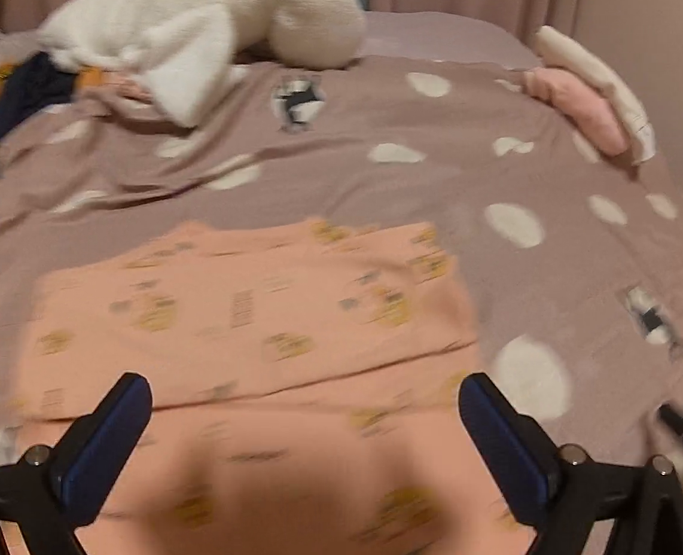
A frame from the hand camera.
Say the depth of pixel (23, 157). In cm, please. 33.8 centimetres
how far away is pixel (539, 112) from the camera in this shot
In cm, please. 49.9 centimetres
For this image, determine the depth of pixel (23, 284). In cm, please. 24.6 centimetres
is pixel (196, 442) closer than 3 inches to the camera No
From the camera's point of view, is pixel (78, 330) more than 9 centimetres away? Yes
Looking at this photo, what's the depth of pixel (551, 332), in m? 0.258 metres
